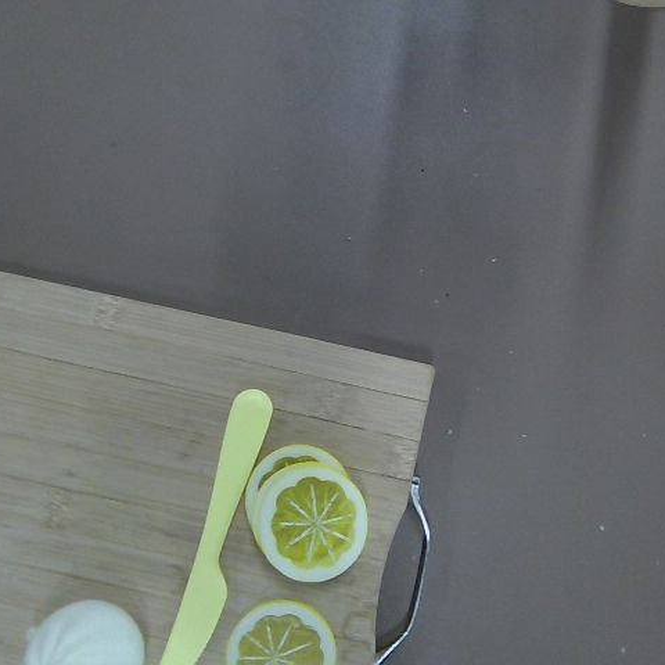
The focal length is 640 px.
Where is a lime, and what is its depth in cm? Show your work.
Position in the image: (283, 631)
Edges: (232, 632), (331, 632)
Span in pixels = 331 - 232 = 99 px
Physical span ~ 5.3 cm
Distance from the camera = focal length * physical span / span in pixels = 640 * 5.3 / 99 = 34.3 cm
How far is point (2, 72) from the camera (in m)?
0.383
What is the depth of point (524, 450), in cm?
37.0
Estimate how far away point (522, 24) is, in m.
0.385
